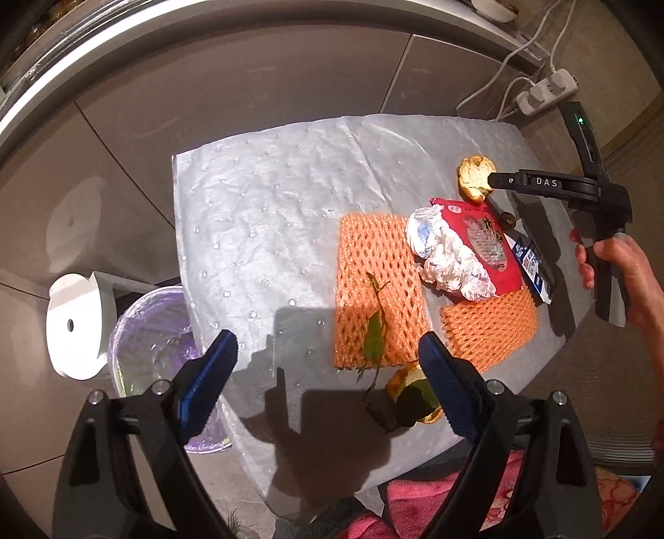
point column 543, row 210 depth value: 29.4 centimeters.
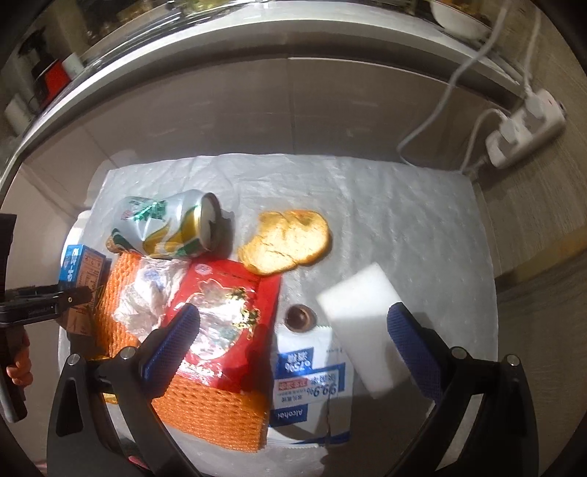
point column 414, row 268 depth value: 20.3 centimeters.
